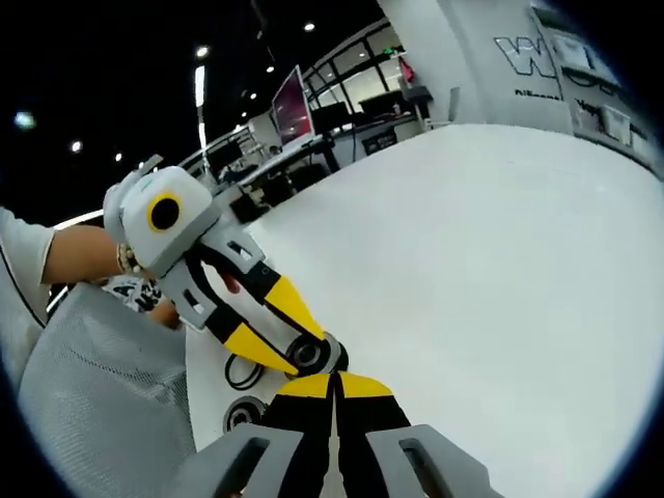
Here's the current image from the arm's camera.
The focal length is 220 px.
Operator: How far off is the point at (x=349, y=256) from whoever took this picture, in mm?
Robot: 241 mm
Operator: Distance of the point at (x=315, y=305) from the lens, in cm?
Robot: 20.4 cm
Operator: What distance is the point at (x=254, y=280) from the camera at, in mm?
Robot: 144 mm
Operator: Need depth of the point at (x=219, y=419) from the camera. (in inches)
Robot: 5.4 in
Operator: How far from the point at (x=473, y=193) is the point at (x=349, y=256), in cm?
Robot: 17.5 cm
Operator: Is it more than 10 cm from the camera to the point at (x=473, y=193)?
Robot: Yes
